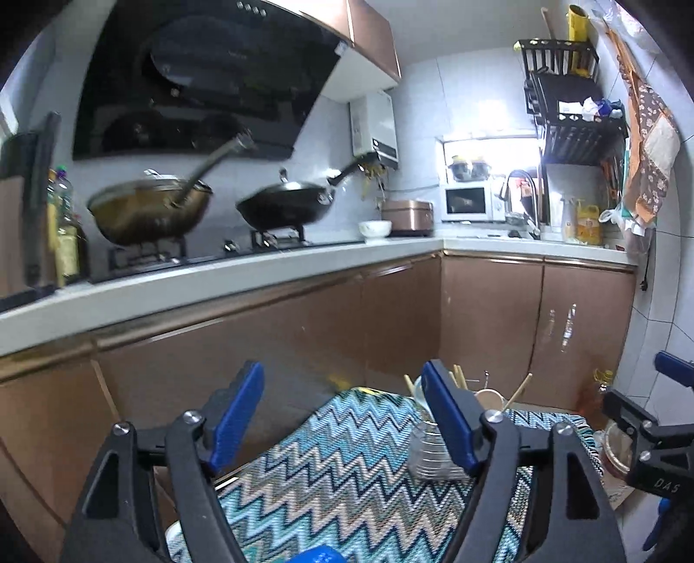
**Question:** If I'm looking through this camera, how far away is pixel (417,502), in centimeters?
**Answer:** 29.4 cm

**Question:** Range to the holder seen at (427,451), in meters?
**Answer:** 0.321 m

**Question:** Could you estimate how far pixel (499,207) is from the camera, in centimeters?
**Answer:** 129.6 cm

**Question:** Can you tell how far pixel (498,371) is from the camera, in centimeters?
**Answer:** 102.1 cm

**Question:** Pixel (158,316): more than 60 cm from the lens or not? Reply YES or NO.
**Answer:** NO

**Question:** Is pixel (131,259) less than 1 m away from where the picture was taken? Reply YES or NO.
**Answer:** YES

